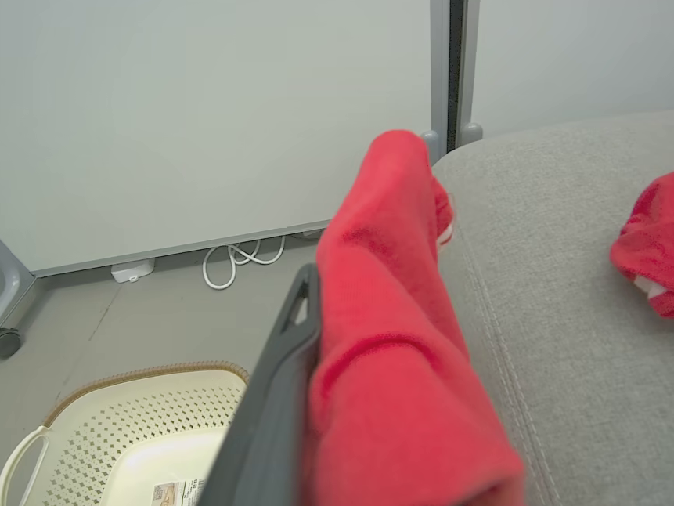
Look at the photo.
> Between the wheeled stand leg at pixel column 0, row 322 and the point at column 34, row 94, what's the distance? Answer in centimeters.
Roughly 48.8 centimeters.
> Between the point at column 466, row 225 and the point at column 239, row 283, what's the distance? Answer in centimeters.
Roughly 60.6 centimeters.
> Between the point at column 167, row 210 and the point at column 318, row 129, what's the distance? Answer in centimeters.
Roughly 35.7 centimeters.
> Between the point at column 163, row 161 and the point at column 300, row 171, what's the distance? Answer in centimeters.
Roughly 25.9 centimeters.
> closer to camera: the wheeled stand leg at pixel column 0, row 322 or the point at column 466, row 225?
Should be the point at column 466, row 225.
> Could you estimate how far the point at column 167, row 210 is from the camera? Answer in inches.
Roughly 31.0 inches.
